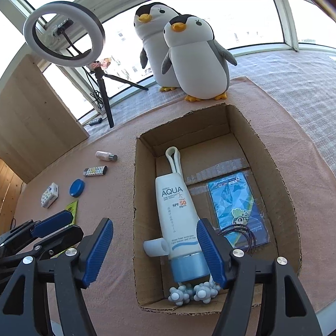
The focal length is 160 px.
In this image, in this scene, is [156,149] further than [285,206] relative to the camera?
Yes

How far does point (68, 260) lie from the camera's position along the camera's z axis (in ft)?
0.189

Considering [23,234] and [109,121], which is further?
[109,121]

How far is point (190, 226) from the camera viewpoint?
17.6 centimetres

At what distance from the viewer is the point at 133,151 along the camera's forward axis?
35.5cm

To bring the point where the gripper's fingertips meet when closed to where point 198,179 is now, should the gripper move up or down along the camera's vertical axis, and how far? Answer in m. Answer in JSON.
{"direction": "up", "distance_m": 0.028}

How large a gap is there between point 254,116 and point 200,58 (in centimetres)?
15.7

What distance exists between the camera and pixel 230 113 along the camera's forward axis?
23.5 centimetres

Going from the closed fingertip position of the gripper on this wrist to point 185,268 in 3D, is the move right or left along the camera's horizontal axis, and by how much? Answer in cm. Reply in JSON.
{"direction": "right", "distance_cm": 3.2}

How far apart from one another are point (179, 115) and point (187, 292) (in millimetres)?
346

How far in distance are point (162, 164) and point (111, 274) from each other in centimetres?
21.7

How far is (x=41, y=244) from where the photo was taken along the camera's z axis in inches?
3.86

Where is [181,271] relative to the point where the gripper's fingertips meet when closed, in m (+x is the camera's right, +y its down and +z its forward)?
(0.027, 0.067, 0.021)

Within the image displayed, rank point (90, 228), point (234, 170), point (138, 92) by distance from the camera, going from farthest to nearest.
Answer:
1. point (138, 92)
2. point (90, 228)
3. point (234, 170)

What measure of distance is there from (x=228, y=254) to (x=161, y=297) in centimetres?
15.3

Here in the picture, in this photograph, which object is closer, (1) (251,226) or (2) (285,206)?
(2) (285,206)

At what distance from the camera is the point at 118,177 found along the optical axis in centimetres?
32.8

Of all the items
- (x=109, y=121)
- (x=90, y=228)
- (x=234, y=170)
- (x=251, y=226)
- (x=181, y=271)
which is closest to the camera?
(x=181, y=271)

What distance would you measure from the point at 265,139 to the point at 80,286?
0.302 meters

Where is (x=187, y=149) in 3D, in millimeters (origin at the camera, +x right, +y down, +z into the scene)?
(35, -33, 287)

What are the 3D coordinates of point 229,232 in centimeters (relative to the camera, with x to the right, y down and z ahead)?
(7.7, 7.8, 17.5)

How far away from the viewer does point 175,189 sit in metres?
0.206

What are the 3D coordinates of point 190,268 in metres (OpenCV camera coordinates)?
(0.027, 0.109, 0.148)

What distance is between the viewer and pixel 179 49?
0.860 feet

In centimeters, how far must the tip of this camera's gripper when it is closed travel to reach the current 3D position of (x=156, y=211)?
11.2

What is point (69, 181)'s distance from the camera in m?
0.412

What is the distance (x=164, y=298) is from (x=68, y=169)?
0.477 meters
